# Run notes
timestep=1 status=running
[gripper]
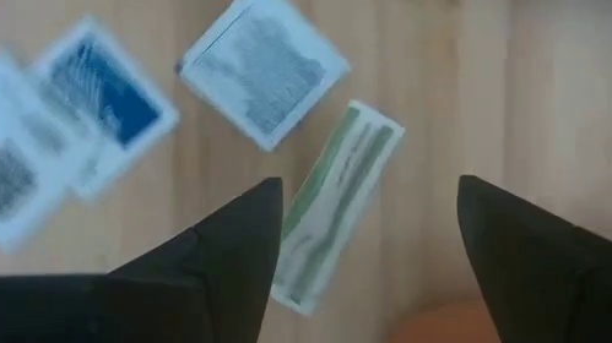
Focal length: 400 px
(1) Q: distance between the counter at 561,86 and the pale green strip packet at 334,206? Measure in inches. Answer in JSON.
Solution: {"value_in": 4.6}
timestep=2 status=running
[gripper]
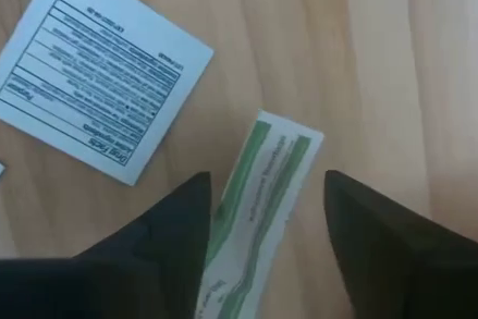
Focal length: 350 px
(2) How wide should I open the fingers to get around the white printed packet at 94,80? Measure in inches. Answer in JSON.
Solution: {"value_in": 2.0}
